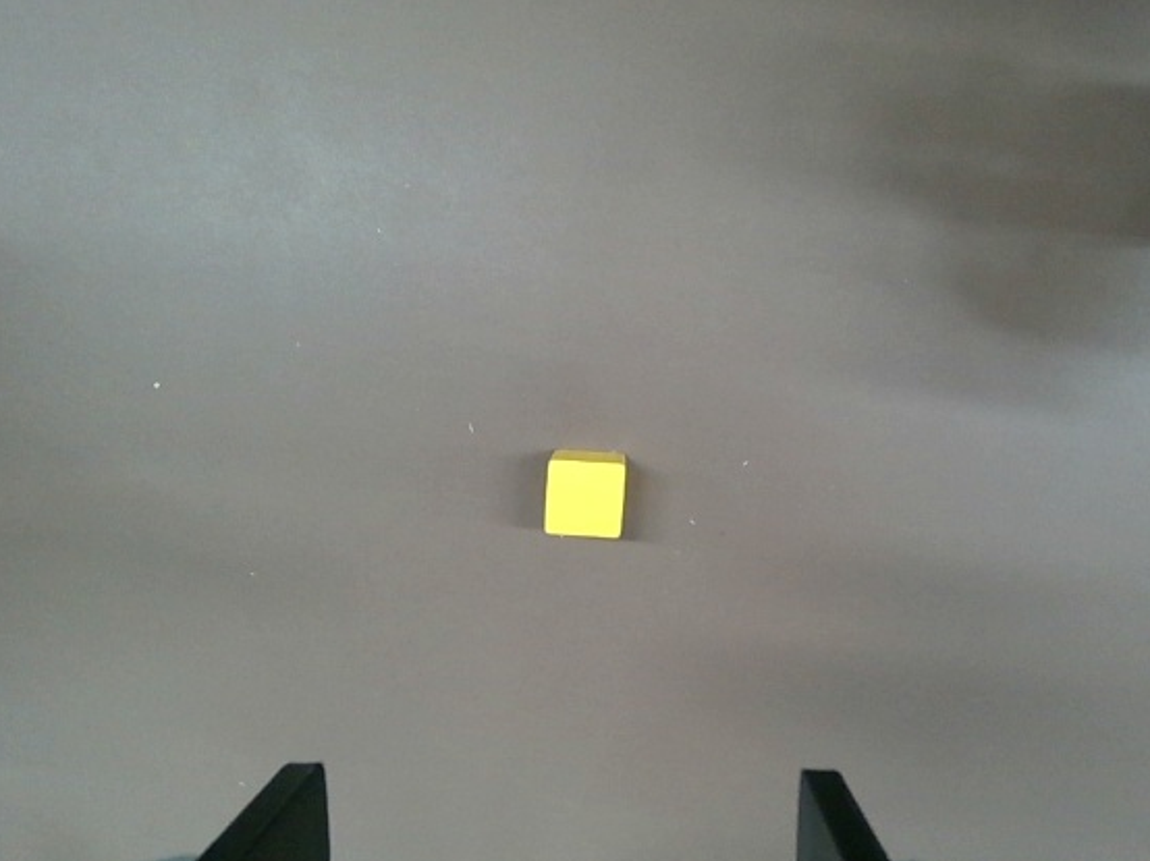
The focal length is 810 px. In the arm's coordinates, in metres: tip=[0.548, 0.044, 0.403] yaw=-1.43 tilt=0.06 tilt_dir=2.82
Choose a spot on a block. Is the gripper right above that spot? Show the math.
Block: at (584, 496)
Going straight down, the gripper lands at: (615, 498)
Gap right in the picture ≈ -0.020 m
Gap up in the picture ≈ 0.001 m
Picture right, in the arm's axes = (cos(yaw), sin(yaw)) = (cos(-1.43), sin(-1.43)) = (0.140, -0.990)
Picture up, in the arm's axes = (-sin(yaw), cos(yaw)) = (0.990, 0.140)
Move = gap right · picture right + gap up · picture up = -0.020 · (0.140, -0.990) + 0.001 · (0.990, 0.140) = (-0.002, 0.020) m
New position = tip + move = (0.548, 0.044) + (-0.002, 0.020) = (0.546, 0.064) m
Length of the move = √((-0.002)² + 0.020²) = 0.02010 m
Lined up (within 0.02 m)? 0.02010 ≥ 0.02, so no
